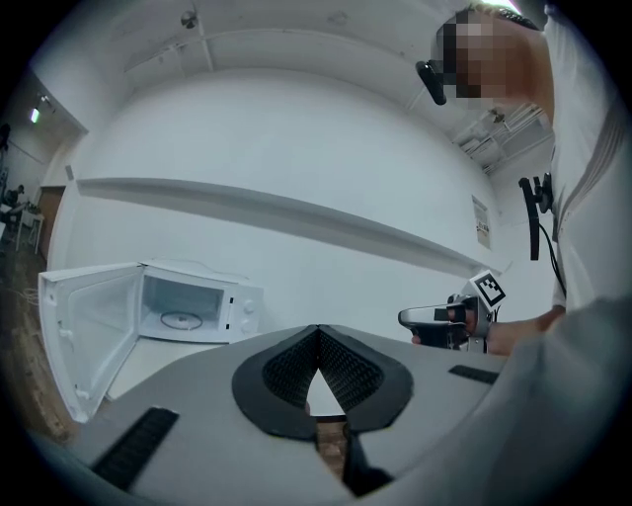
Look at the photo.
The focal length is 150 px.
### I need to know which is nearer the camera, point x=215, y=161 or point x=390, y=316. Reply in plain English.
Of the two, point x=215, y=161 and point x=390, y=316, the one nearest the camera is point x=215, y=161.

### Which one is more distant from the lens: point x=350, y=215 or point x=446, y=191? Reply in plain English.
Out of point x=350, y=215 and point x=446, y=191, the one further from the camera is point x=446, y=191.

### How far away from the viewer does point x=402, y=158 sit? Reply in plain English.
In camera coordinates, point x=402, y=158 has a depth of 96.3 cm.

### depth from camera for point x=413, y=166
Reply in plain English.
Looking through the camera, point x=413, y=166 is about 97.5 cm away.

